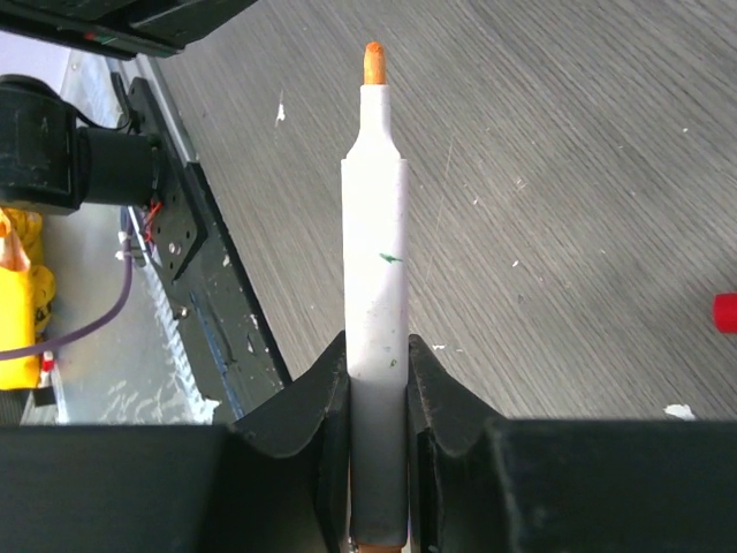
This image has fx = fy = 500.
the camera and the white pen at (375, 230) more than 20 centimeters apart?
Nope.
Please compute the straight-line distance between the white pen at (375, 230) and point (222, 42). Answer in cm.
Approximately 35.3 centimeters.
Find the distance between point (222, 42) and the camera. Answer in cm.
Approximately 38.3 centimeters.
